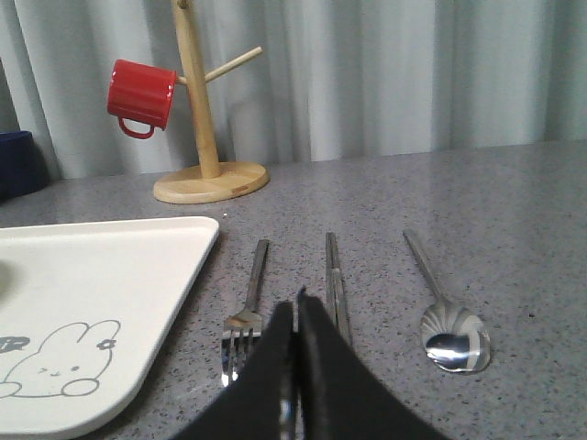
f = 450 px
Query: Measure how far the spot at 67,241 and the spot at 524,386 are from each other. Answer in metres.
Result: 0.411 m
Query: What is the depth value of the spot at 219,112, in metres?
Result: 0.660 m
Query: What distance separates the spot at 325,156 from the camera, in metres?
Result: 0.666 m
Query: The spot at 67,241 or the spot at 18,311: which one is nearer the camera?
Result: the spot at 18,311
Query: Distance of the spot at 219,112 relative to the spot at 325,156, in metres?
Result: 0.167 m
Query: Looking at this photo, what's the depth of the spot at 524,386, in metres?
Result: 0.228 m
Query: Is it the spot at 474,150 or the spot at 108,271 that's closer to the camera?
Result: the spot at 108,271
